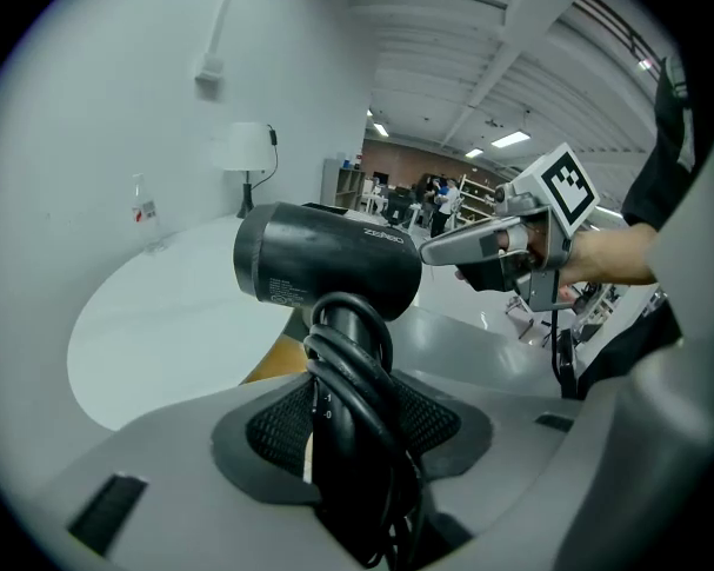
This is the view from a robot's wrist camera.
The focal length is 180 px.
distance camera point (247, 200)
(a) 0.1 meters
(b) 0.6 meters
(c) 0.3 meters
(b) 0.6 meters
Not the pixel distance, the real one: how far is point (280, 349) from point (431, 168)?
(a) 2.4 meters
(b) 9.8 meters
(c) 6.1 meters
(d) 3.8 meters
(c) 6.1 meters
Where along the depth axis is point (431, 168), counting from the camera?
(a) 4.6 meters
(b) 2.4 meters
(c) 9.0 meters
(a) 4.6 meters
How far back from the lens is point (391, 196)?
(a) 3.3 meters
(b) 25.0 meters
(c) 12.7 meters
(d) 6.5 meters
(a) 3.3 meters
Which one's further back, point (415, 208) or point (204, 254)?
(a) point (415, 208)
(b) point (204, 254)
(a) point (415, 208)
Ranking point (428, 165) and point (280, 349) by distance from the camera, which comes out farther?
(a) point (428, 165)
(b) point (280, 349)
(a) point (428, 165)
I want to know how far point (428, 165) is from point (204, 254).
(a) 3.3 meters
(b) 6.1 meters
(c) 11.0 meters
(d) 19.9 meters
(b) 6.1 meters
